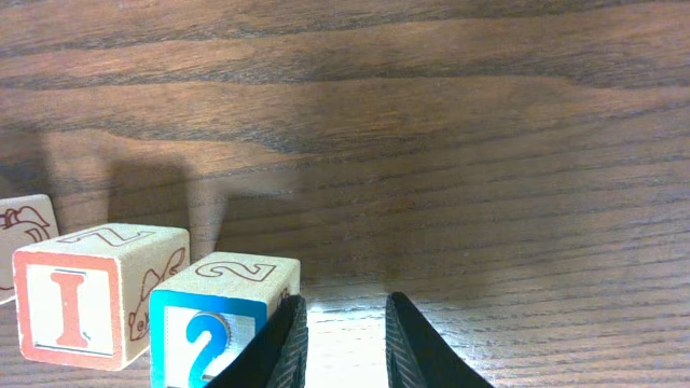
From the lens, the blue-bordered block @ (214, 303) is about 0.079 meters away.
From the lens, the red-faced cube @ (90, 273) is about 0.084 meters away.
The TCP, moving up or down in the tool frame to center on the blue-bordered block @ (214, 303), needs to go 0.016 meters up.
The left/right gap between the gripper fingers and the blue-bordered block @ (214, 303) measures 0.029 meters left.
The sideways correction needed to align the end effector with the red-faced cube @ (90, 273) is 0.061 meters left.
